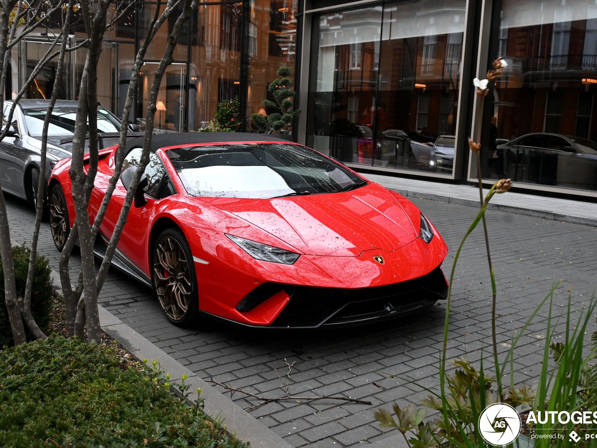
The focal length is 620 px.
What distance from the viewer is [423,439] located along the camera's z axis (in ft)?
6.84

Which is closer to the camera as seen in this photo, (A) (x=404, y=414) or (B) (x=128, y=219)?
(A) (x=404, y=414)

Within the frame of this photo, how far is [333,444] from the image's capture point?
10.3 ft

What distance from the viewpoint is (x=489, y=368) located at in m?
3.64

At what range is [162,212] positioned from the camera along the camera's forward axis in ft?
16.5

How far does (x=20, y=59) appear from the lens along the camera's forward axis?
9973 millimetres

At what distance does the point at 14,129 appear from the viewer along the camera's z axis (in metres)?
9.83

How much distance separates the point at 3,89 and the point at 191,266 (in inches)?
67.9

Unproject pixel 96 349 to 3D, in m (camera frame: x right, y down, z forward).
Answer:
(-0.95, 0.59, 2.93)

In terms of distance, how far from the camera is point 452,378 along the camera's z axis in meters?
2.34

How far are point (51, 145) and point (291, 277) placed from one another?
263 inches

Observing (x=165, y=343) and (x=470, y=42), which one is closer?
(x=165, y=343)

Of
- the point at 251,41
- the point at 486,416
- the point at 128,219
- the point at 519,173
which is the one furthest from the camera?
the point at 251,41

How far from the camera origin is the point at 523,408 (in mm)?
2595

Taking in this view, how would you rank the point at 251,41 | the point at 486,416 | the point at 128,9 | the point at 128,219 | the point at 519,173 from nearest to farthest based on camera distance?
the point at 486,416 < the point at 128,9 < the point at 128,219 < the point at 519,173 < the point at 251,41

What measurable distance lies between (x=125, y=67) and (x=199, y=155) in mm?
22548

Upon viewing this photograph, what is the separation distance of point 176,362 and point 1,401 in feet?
5.37

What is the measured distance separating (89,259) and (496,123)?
13050 mm

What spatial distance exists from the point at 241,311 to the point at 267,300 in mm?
200

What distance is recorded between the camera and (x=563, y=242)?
28.2 feet

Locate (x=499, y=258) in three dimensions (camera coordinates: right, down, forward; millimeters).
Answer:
(2418, 414, 7450)

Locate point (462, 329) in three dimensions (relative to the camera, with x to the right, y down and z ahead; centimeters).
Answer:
(130, 84, 491)
